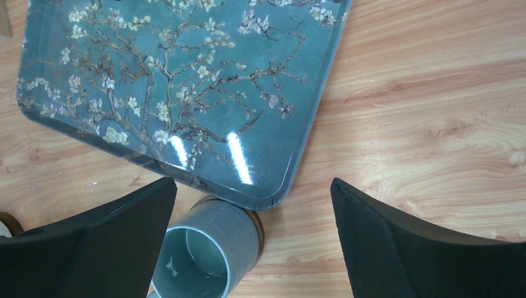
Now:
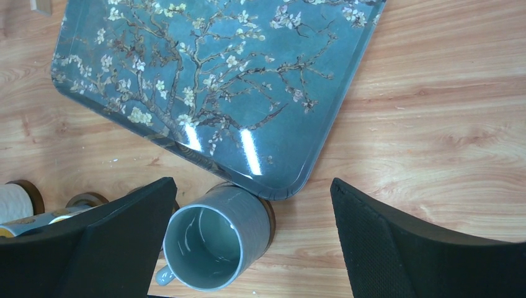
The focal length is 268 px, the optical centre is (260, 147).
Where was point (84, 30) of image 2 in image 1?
[48, 51]
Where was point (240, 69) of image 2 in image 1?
[213, 79]
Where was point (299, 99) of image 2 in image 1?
[275, 104]
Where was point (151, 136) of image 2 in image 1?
[128, 156]
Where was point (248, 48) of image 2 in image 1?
[218, 57]
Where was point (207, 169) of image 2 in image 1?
[189, 184]
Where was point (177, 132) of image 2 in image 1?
[155, 149]
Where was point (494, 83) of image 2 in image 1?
[467, 72]
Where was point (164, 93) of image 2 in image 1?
[137, 110]
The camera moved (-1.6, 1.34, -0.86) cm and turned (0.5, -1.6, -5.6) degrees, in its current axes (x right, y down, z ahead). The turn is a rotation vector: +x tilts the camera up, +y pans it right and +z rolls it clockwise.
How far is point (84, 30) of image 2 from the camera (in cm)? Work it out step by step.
Match in image 1: (48, 51)
Lens distortion: small
With the camera's turn undone = (48, 51) rotated by (-0.5, 1.6, 5.6) degrees = (70, 36)
Disparity in x = 70 - 84 = -14 px
Pixels from centre = 70 - 260 = -190 px
Depth = (focal length * move right - pixels from centre * move ahead) / disparity = (268 * (-1.6) - (-190) * (-0.86)) / (-14) = (-428.8 - 163.4) / (-14) = -592.2 / (-14) = 42.3 cm
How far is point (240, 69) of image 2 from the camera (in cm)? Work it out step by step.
Match in image 1: (213, 79)
Lens distortion: small
With the camera's turn undone = (213, 79) rotated by (-0.5, 1.6, 5.6) degrees = (227, 78)
Disparity in x = 227 - 240 = -13 px
Pixels from centre = 227 - 260 = -33 px
Depth = (focal length * move right - pixels from centre * move ahead) / disparity = (268 * (-1.6) - (-33) * (-0.86)) / (-13) = (-428.8 - 28.38) / (-13) = -457.18 / (-13) = 35.2 cm
